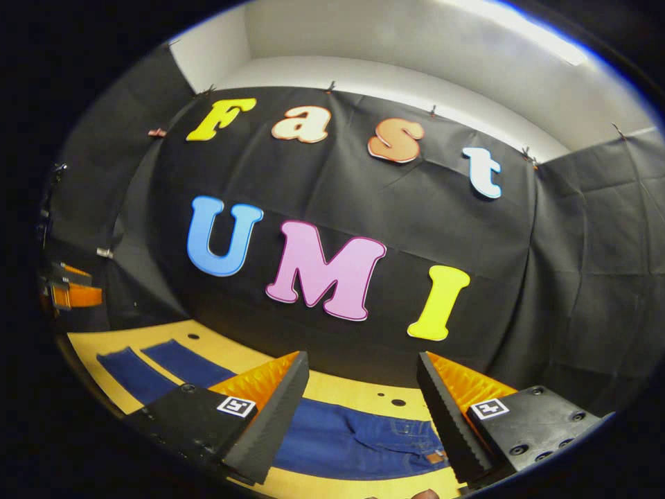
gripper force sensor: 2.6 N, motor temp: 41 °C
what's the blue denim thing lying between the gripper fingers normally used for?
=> wearing, as clothing
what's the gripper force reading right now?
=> The gripper force sensor reads 2.6 N.
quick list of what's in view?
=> gripper fingers, denim garment, table, black curtain, colourful cut-out letters, clips
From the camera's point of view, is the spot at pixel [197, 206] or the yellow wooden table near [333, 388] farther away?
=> The spot at pixel [197, 206]
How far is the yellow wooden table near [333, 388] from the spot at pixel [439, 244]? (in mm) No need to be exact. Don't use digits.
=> Six hundred eighty-eight millimetres
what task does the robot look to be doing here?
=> probably handling or folding a garment
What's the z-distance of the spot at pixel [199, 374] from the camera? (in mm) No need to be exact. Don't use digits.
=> Four hundred eighty-nine millimetres
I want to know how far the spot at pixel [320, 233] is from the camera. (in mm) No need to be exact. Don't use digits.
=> Seven hundred fifty-three millimetres
